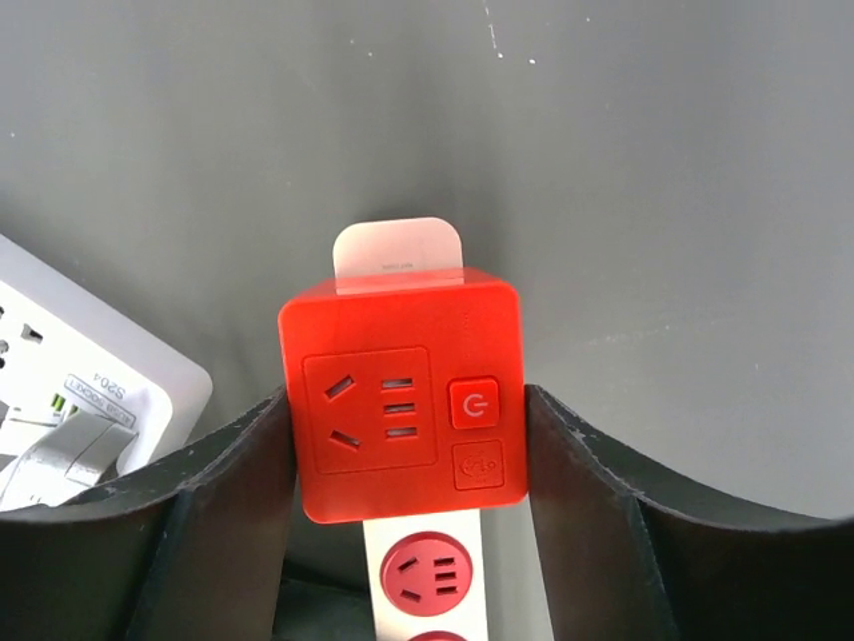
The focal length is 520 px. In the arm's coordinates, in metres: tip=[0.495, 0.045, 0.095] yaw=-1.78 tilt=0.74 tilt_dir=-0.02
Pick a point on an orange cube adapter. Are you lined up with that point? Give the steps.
Orange cube adapter: at (404, 361)
Going straight down, the gripper lands at: (413, 395)
Gap right in the picture ≈ 0.002 m
Gap up in the picture ≈ 0.015 m
Picture right, in the arm's axes = (cos(yaw), sin(yaw)) = (cos(-1.78), sin(-1.78)) = (-0.208, -0.978)
Picture up, in the arm's axes = (-sin(yaw), cos(yaw)) = (0.978, -0.208)
Move = gap right × picture right + gap up × picture up = 0.002 × (-0.208, -0.978) + 0.015 × (0.978, -0.208) = (0.014, -0.005) m
New position = tip + move = (0.495, 0.045) + (0.014, -0.005) = (0.509, 0.040) m
Distance to move = √(0.014² + (-0.005)²) = 0.015 m
Lined up (within 0.02 m)? 0.015 < 0.02, so yes
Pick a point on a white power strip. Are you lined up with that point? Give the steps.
White power strip: at (72, 354)
Going straight down, the gripper lands at: (413, 395)
Gap right in the picture ≈ -0.151 m
Gap up in the picture ≈ -0.003 m
Picture right, in the arm's axes = (cos(yaw), sin(yaw)) = (cos(-1.78), sin(-1.78)) = (-0.208, -0.978)
Picture up, in the arm's axes = (-sin(yaw), cos(yaw)) = (0.978, -0.208)
Move = gap right × picture right + gap up × picture up = -0.151 × (-0.208, -0.978) + (-0.003) × (0.978, -0.208) = (0.028, 0.148) m
New position = tip + move = (0.495, 0.045) + (0.028, 0.148) = (0.523, 0.193) m
Distance to move = √(0.028² + 0.148²) = 0.151 m
Lined up (within 0.02 m)? 0.151 ≥ 0.02, so no
